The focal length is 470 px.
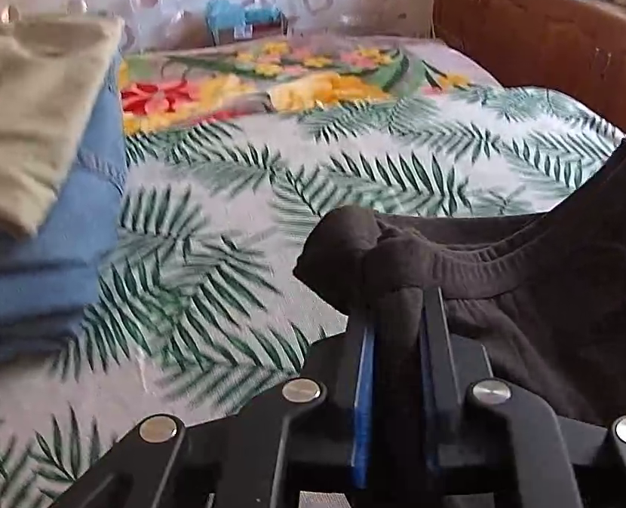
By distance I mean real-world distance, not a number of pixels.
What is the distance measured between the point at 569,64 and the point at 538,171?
1370 millimetres

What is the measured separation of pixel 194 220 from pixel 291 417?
0.874 feet

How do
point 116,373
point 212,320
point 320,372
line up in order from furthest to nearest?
1. point 212,320
2. point 116,373
3. point 320,372

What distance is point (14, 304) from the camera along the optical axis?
202 millimetres

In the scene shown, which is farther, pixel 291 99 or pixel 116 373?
pixel 291 99

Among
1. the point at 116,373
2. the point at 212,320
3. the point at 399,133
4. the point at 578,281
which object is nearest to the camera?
the point at 578,281

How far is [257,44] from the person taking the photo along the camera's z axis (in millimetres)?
1323

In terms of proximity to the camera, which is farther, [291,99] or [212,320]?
[291,99]

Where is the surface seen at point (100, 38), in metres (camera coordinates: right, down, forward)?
(-0.164, -0.150, 0.293)

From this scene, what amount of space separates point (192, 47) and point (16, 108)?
1.882 meters

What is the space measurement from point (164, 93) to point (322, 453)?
3.784ft

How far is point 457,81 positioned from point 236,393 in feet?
3.875

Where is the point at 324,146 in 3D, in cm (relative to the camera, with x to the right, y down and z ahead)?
(0.9, -9.2, 39.6)

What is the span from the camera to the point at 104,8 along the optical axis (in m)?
1.646

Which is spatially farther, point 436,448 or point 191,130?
point 191,130

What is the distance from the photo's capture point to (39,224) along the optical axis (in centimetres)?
20.4

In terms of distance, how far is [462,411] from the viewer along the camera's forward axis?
0.073 metres

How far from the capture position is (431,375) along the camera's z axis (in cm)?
8.3

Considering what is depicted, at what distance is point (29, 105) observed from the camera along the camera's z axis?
227 mm

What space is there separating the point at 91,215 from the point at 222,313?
0.305 ft

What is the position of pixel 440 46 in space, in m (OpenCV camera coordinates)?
(0.410, -0.685, 1.394)

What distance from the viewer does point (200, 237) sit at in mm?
311

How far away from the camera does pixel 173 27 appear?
5.897ft
